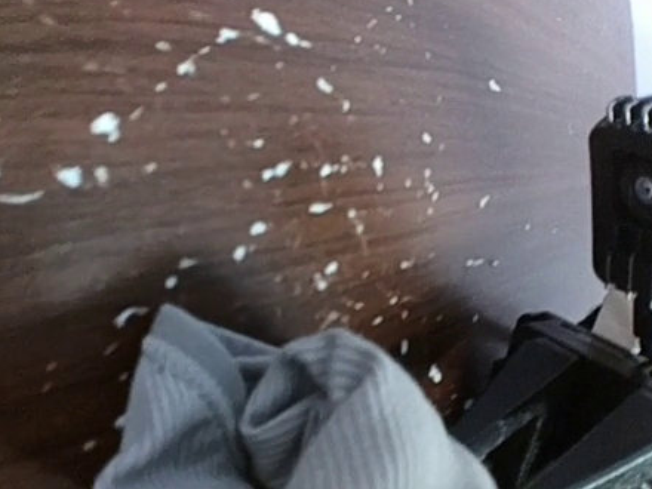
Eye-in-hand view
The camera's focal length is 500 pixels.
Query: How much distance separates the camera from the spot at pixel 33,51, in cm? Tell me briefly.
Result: Roughly 6.2 cm from the viewpoint.
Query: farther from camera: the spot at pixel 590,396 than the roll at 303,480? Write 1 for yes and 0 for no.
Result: 1
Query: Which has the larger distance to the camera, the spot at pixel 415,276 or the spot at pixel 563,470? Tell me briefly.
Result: I think the spot at pixel 415,276.
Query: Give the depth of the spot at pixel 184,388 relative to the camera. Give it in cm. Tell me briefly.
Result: 7.4 cm.
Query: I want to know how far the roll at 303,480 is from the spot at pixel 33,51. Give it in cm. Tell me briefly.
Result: 7.3 cm
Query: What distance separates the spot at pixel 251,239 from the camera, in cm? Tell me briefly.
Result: 9.5 cm.
